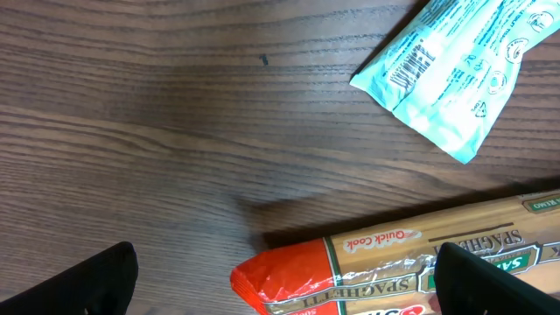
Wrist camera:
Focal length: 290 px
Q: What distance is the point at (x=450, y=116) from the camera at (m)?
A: Approximately 0.166m.
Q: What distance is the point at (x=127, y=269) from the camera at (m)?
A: Approximately 0.090m.
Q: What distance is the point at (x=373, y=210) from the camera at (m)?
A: Approximately 0.214m.
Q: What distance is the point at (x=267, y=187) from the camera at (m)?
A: Approximately 0.209m.
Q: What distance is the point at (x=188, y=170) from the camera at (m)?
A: Approximately 0.206m.
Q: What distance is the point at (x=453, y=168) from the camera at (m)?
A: Approximately 0.203m.
